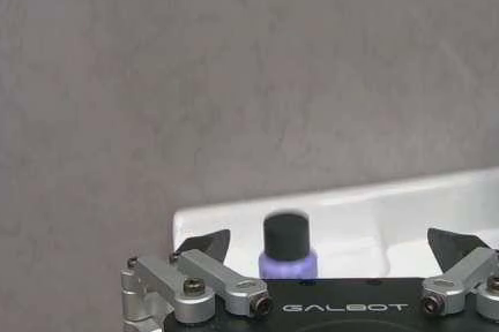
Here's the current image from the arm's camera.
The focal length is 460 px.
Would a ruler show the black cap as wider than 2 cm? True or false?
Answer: true
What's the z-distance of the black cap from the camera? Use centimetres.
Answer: 32.5
